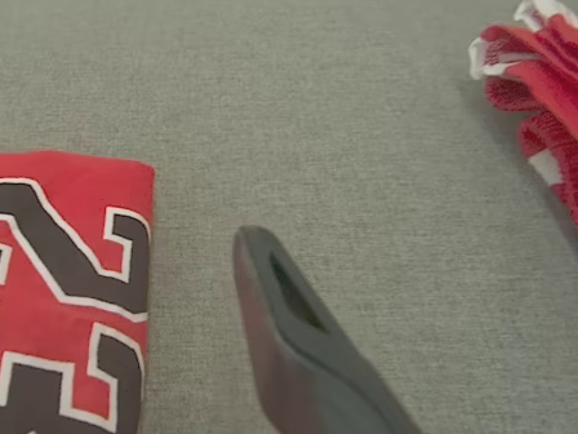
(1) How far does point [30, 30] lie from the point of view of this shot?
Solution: 12.8 in.
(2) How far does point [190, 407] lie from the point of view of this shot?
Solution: 7.6 in.
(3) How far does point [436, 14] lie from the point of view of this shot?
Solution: 14.7 in.
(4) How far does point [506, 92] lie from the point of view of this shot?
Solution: 11.4 in.
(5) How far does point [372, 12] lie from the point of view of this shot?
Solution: 14.4 in.
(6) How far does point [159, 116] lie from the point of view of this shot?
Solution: 10.9 in.
